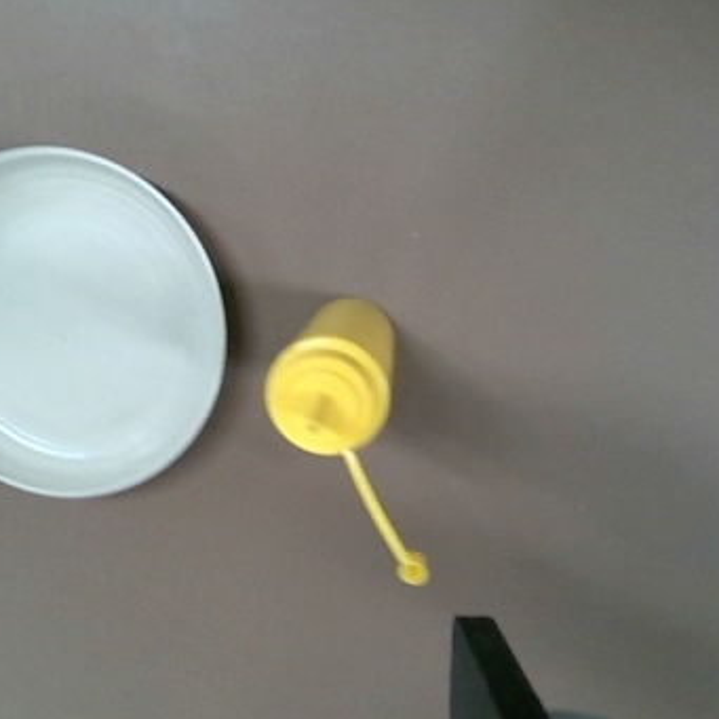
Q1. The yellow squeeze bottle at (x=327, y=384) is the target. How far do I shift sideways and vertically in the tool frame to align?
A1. Move 3.2 centimetres right and 2.6 centimetres up.

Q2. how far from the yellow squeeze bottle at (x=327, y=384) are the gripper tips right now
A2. 14.8 centimetres away.

